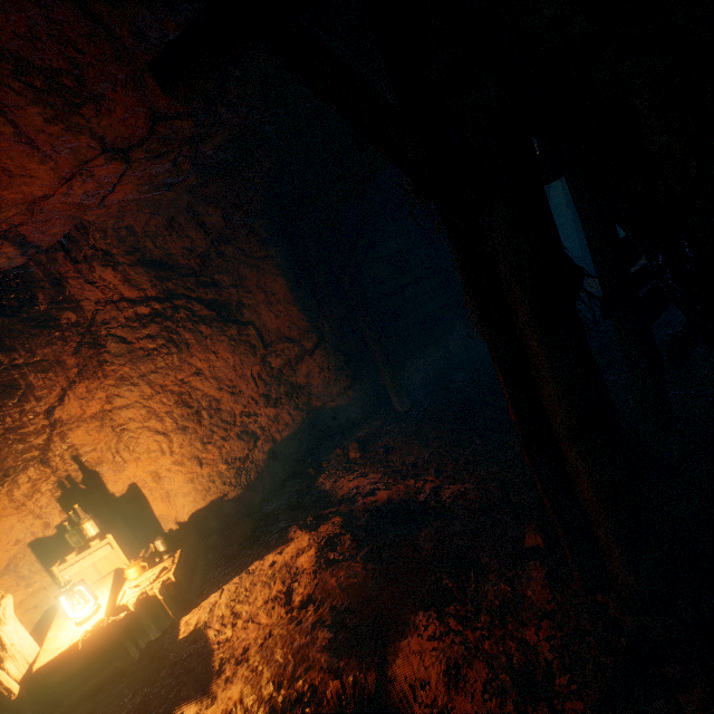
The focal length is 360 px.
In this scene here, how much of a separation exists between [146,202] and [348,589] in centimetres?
503

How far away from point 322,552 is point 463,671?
181 cm

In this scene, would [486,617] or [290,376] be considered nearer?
[486,617]

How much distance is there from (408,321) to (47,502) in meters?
6.41

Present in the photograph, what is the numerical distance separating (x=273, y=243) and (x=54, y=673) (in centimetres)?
556

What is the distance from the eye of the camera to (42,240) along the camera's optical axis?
14.0 feet

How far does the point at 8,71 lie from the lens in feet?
6.68

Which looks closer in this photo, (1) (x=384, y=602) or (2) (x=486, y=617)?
(2) (x=486, y=617)

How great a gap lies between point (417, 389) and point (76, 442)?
5.94 metres

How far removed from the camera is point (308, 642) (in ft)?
9.50

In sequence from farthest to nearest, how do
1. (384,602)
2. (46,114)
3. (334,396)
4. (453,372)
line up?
(453,372) → (334,396) → (384,602) → (46,114)

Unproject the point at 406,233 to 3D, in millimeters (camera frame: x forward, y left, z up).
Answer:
(7551, -1050, 2607)

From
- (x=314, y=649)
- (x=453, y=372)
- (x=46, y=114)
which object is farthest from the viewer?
(x=453, y=372)

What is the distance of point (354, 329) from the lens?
7105 millimetres

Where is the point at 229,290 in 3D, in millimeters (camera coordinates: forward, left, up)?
(5840, 2090, 1086)

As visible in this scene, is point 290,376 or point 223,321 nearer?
point 223,321

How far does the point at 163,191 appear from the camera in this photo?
4.33 m

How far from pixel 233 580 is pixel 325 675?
1867 millimetres

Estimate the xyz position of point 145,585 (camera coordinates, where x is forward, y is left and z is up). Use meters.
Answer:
(3.89, 2.31, -2.49)

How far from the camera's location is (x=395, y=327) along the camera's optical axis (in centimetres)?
715

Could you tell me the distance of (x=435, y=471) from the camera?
4691 mm

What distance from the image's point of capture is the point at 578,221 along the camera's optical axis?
10070 mm

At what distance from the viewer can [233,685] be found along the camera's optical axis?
2830 millimetres
